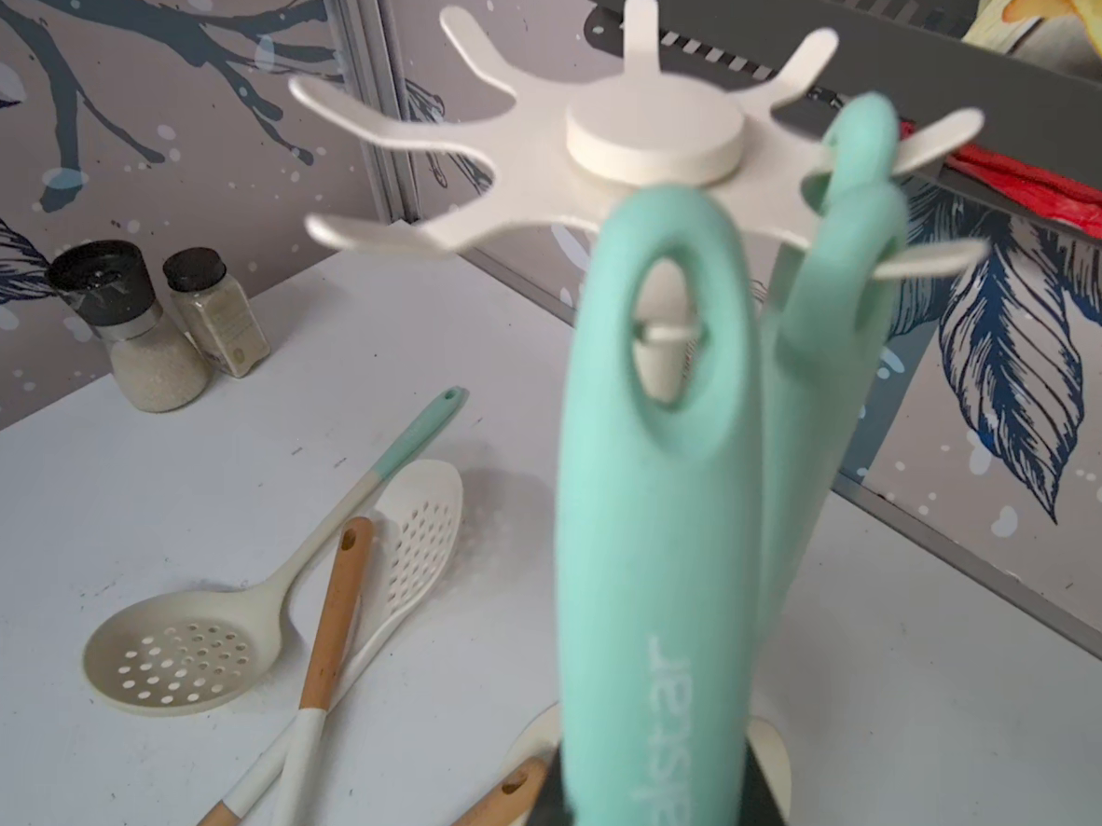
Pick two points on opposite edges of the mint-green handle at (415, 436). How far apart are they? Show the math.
Real size: about 10.7 cm
Opposite edges: (378, 477), (462, 387)
Size in pixels = sqrt((462 - 378)^2 + (477 - 387)^2) = 123 px
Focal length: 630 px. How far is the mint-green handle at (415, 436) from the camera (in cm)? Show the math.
Depth = focal length * real size / size in pixels = 630 * 10.7 / 123 = 54.8 cm
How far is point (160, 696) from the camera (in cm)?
37.2
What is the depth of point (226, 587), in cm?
45.8
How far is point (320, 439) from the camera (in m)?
0.548
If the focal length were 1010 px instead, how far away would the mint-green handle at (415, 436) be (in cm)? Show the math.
Depth = focal length * real size / size in pixels = 1010 * 10.7 / 123 = 87.9 cm
